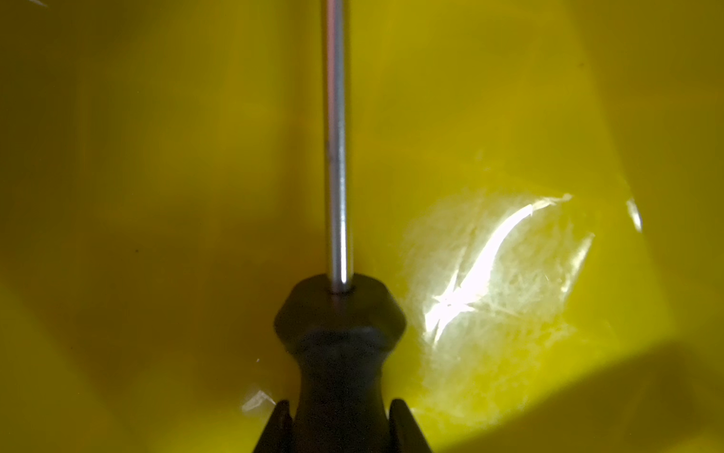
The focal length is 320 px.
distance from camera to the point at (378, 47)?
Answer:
0.075 m.
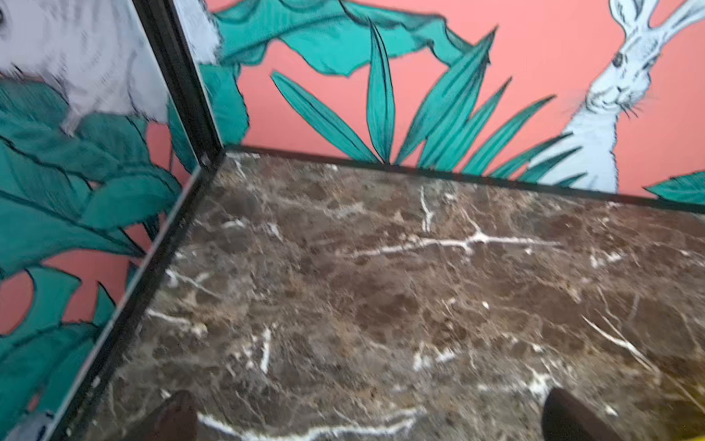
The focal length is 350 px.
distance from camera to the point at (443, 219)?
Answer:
0.433 m.
